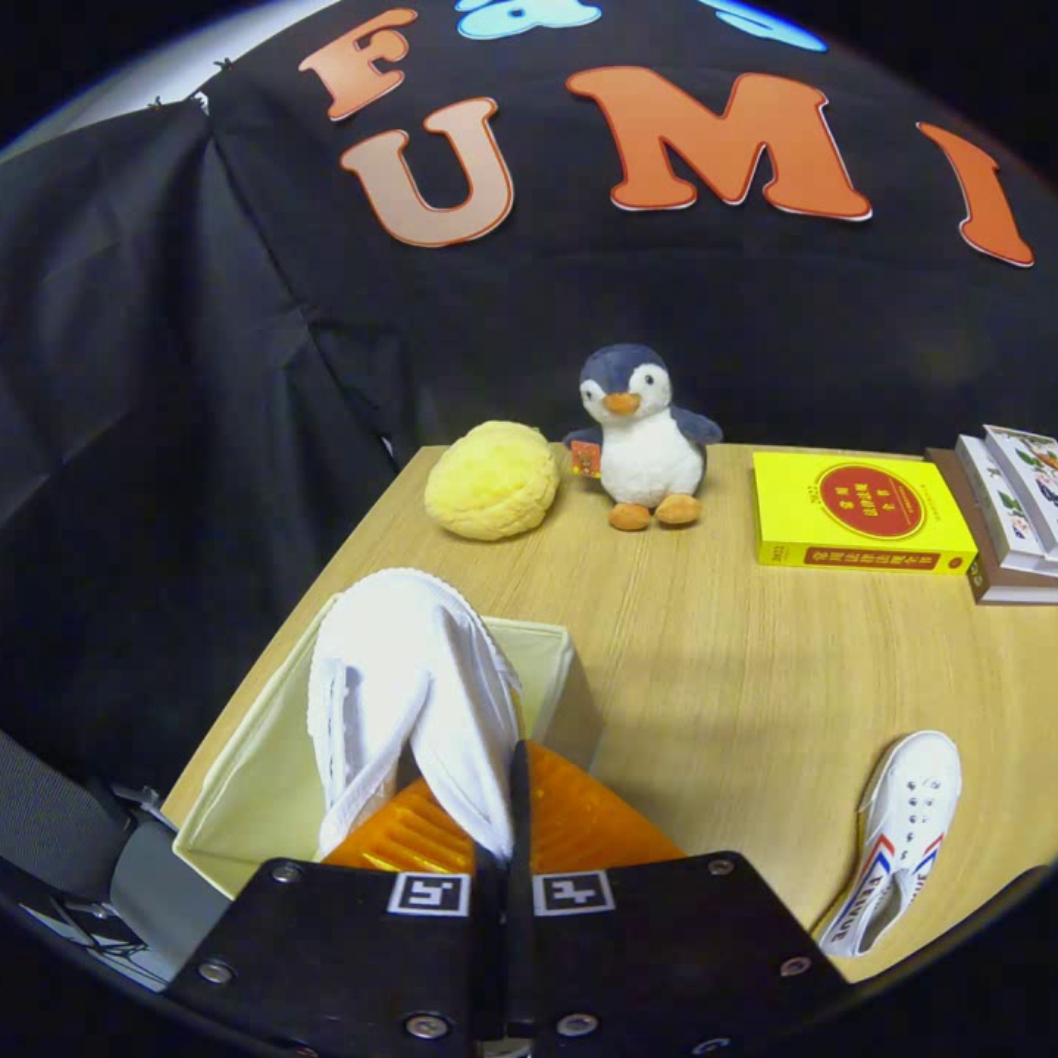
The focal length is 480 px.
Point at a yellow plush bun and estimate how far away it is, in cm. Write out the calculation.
Pixel: (494, 475)
Opposite edges: (436, 462), (551, 500)
Size in the image = sqrt((551 - 436)^2 + (500 - 462)^2) = 121 px
Actual size ≈ 14.0 cm
Depth = focal length * actual size / size in the image = 480 * 14.0 / 121 = 55.5 cm
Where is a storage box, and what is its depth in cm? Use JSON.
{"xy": [259, 805], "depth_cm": 25.4}
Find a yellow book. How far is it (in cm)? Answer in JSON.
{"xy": [860, 512], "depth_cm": 40.5}
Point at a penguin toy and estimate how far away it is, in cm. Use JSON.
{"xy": [651, 435], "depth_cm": 47.6}
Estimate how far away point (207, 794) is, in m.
0.225
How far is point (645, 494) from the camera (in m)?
0.501
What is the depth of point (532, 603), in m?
0.491
